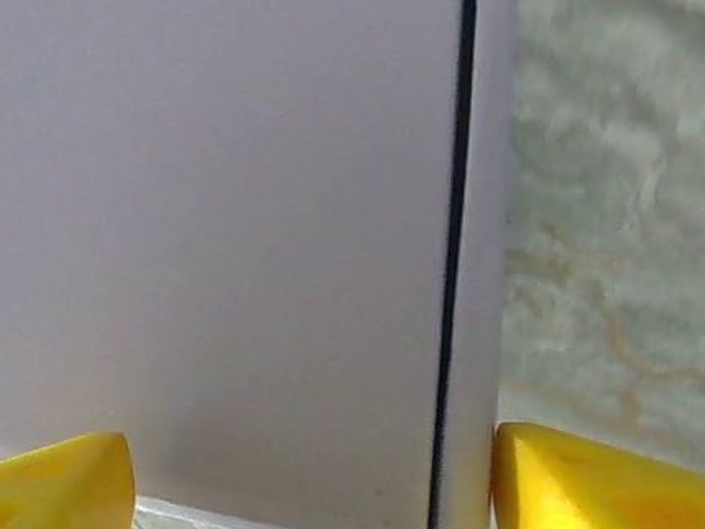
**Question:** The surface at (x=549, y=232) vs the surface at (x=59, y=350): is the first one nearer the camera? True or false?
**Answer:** False.

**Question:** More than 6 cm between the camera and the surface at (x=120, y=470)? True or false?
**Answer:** True.

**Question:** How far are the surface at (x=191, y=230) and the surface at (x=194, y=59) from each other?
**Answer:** Around 2.8 cm.

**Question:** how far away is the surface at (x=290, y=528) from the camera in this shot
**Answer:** Around 9.7 cm.

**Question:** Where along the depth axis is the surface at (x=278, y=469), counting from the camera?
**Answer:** Around 9.7 cm.

